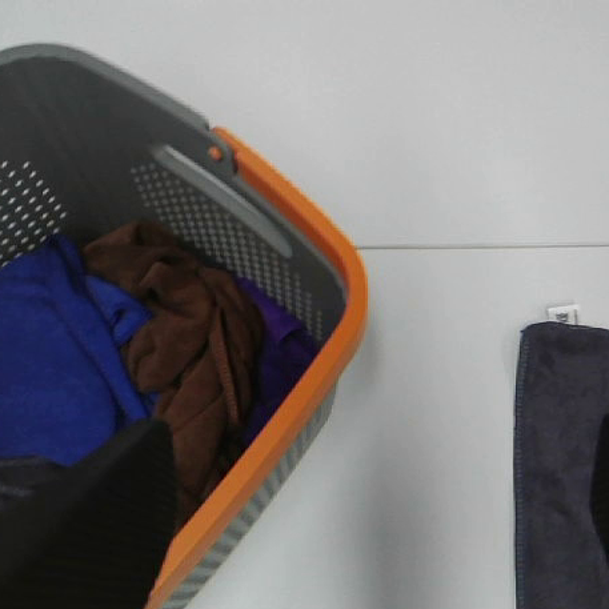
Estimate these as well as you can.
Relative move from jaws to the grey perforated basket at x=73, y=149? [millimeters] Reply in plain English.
Looks like 198 mm to the left, 5 mm up and 339 mm forward.

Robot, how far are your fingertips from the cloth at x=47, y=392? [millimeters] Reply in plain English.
Approximately 361 mm.

